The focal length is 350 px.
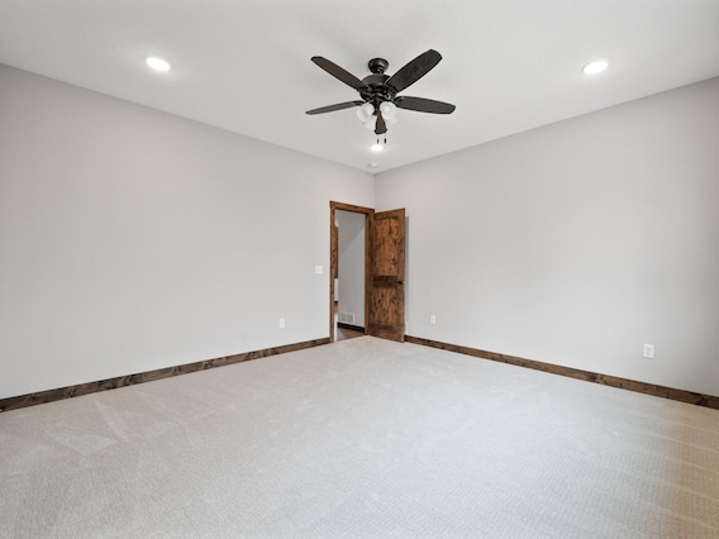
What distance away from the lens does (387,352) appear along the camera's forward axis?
4.65 m

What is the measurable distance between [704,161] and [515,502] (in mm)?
3098

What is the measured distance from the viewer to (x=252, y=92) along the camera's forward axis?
3.22 meters

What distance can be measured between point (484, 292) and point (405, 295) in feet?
4.18

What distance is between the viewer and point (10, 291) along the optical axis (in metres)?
2.92

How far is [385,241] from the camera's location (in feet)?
18.1

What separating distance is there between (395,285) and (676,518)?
402 centimetres

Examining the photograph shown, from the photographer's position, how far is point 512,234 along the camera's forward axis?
409 centimetres

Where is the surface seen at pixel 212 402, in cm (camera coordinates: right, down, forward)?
(-120, 110, 297)

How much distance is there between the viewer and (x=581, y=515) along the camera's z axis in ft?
5.13

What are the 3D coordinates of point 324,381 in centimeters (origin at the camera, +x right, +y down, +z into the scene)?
(-33, 109, 348)

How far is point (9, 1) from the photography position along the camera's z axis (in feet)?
7.21

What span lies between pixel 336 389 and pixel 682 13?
11.8ft

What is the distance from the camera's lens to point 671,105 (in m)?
2.94

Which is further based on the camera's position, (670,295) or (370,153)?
(370,153)

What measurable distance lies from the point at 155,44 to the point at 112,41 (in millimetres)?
284

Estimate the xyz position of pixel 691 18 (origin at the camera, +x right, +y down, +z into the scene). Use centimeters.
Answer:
(204, -154, 209)

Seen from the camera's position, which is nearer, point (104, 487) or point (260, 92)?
point (104, 487)

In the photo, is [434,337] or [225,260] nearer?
[225,260]

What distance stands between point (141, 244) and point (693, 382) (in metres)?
5.09

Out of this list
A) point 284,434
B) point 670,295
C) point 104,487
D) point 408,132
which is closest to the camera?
point 104,487

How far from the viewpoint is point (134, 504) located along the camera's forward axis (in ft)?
5.59

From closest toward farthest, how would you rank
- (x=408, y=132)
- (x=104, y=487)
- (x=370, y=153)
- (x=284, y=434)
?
(x=104, y=487), (x=284, y=434), (x=408, y=132), (x=370, y=153)
